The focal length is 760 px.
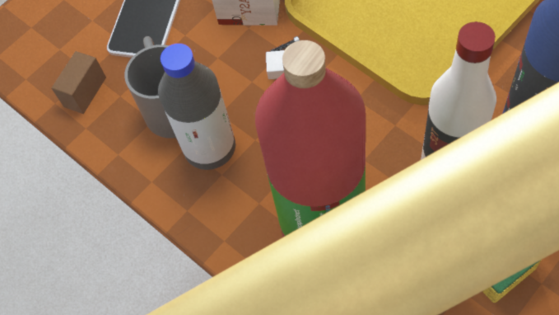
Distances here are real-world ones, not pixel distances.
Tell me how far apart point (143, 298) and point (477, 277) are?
1.48 meters

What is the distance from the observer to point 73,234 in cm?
171.9

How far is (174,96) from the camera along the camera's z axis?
2.421 ft

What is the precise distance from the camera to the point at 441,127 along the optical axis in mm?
712

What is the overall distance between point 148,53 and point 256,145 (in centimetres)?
15.7

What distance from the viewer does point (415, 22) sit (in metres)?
0.92

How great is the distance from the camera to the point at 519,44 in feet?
2.93

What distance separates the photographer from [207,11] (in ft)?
3.15

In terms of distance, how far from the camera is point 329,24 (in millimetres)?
928

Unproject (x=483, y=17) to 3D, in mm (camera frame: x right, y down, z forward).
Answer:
(244, -167, 911)

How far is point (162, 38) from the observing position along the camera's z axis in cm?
93.6

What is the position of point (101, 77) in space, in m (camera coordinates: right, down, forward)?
(-0.213, -0.096, 0.915)

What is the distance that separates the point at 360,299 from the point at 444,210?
0.04m

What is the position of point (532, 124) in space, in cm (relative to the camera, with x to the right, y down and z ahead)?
(7.2, -0.9, 21.5)

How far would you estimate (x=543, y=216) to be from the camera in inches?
8.26
